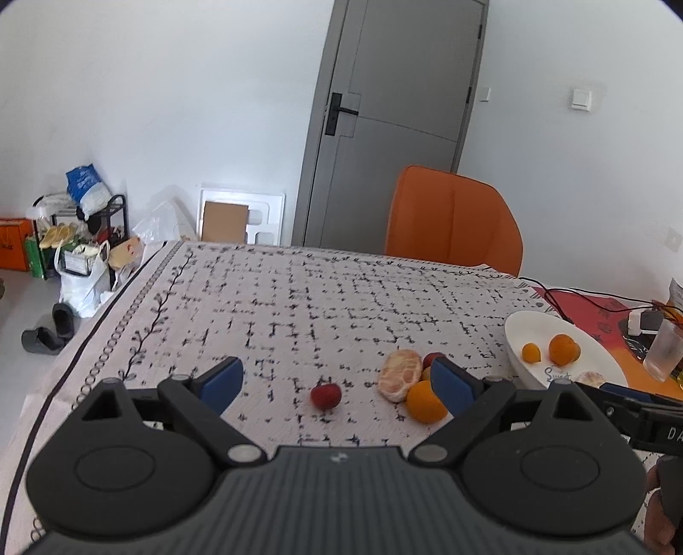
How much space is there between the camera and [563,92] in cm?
85.8

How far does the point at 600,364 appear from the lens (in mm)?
321

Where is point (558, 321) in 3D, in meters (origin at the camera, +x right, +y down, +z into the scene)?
(0.325, 0.054, 0.386)

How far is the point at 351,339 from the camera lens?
0.330 m

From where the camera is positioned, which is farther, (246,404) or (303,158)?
(303,158)

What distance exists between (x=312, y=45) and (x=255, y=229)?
3.462 ft

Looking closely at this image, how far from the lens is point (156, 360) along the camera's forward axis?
247 millimetres

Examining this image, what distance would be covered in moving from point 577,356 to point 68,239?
80.41 inches

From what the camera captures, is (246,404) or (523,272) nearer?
(246,404)

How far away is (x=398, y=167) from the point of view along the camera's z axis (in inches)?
65.62

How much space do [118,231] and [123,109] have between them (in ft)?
2.304

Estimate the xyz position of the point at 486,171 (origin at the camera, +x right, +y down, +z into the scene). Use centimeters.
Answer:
(76.3, -58.4, 143.3)

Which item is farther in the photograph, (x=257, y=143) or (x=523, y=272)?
(x=257, y=143)

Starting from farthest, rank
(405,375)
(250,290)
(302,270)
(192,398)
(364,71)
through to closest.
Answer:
(364,71) → (302,270) → (250,290) → (405,375) → (192,398)

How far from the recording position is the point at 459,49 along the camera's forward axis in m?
1.355

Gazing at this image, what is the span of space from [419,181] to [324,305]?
0.537 m

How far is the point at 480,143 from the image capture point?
147.9cm

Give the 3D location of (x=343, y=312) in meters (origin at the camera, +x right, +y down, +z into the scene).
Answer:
(0.006, 0.032, 0.376)

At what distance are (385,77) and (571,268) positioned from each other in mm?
1291

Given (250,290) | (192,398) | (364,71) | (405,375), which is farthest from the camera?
(364,71)

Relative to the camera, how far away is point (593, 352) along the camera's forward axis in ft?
1.115

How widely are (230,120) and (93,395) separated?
1.675 meters

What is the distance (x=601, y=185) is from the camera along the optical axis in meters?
0.762
